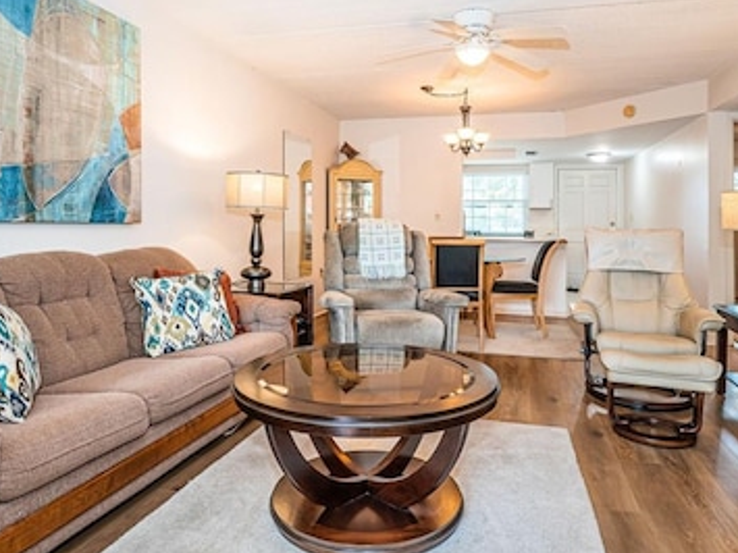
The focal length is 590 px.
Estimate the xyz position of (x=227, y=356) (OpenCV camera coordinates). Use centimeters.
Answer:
(-71, 41, 293)

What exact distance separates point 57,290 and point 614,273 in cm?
328

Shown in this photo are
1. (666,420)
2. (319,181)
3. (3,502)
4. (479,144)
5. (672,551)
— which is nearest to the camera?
(3,502)

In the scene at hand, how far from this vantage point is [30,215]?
2.88 metres

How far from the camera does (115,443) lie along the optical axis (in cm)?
205

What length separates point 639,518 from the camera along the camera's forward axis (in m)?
2.19

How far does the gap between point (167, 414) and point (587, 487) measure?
5.88 ft

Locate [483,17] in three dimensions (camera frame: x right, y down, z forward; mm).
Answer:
(703, -1580, 3724)

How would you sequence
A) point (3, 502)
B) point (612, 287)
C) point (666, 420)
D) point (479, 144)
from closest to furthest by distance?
point (3, 502)
point (666, 420)
point (612, 287)
point (479, 144)

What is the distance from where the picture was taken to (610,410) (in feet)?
10.6

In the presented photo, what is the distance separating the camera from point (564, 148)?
8.20 meters

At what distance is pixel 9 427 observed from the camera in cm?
181

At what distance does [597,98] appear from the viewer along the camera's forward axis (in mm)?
6521

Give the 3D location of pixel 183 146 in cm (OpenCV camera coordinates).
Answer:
(-128, -89, 415)

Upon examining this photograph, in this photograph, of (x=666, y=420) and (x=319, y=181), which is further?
(x=319, y=181)

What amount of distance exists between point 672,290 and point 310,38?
10.2 ft

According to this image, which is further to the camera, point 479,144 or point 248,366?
point 479,144

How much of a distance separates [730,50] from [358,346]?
13.6 feet

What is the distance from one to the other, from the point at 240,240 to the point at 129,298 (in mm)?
1916

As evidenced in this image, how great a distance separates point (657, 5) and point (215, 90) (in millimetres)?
3119

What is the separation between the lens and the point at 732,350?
16.7 feet

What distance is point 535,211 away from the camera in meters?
10.1

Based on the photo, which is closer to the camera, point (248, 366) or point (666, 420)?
point (248, 366)
